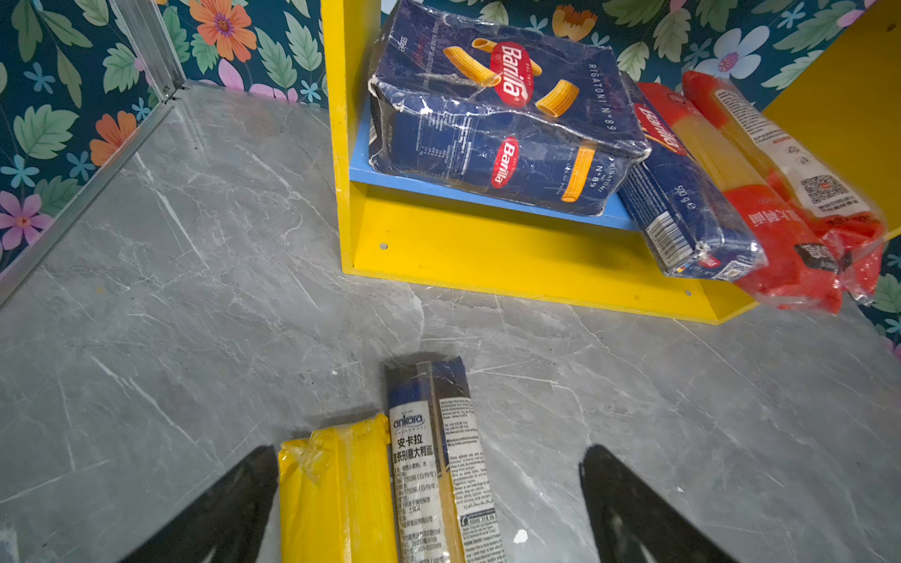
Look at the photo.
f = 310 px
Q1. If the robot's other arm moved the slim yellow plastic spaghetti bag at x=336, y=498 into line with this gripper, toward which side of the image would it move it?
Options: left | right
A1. right

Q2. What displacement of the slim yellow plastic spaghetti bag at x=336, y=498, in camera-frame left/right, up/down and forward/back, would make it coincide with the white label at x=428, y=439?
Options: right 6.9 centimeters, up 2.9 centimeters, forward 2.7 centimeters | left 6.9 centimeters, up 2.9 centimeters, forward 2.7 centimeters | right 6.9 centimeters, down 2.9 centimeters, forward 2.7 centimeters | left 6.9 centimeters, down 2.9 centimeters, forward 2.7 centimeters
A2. right 6.9 centimeters, up 2.9 centimeters, forward 2.7 centimeters

